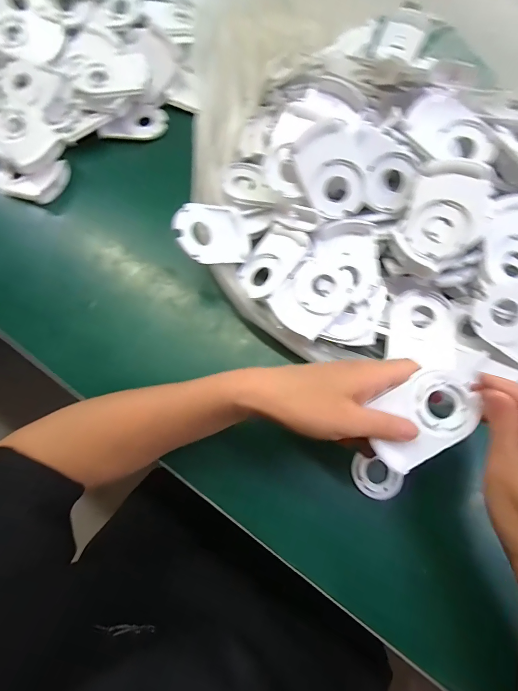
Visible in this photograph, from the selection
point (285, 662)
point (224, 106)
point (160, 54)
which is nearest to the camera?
point (285, 662)

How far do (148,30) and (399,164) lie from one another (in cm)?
36.4

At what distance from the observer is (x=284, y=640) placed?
0.941ft

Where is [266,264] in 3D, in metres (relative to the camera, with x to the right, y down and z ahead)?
(0.008, -0.084, 0.355)

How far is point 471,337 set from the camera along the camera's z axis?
32.7cm

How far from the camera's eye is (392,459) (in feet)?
0.81

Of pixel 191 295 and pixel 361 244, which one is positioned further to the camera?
pixel 191 295

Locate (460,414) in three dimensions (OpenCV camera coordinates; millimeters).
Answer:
(148, 51, 251)

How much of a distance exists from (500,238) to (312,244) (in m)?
0.17

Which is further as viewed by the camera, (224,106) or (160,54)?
(160,54)

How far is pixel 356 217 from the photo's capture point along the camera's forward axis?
1.112 ft

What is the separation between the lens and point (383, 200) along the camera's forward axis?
345mm

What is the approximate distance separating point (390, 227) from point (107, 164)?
36.4 centimetres

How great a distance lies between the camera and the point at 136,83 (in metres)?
0.40

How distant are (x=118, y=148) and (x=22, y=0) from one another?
0.21 m

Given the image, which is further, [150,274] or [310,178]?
[150,274]

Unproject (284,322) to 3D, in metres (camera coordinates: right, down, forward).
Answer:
(0.024, -0.022, 0.325)

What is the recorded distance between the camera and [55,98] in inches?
15.66

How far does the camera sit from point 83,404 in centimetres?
27.6

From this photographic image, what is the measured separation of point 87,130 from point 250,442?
1.385ft

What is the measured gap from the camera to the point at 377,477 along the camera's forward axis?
30.8 cm

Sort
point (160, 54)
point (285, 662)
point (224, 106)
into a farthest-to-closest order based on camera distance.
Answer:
point (160, 54) → point (224, 106) → point (285, 662)
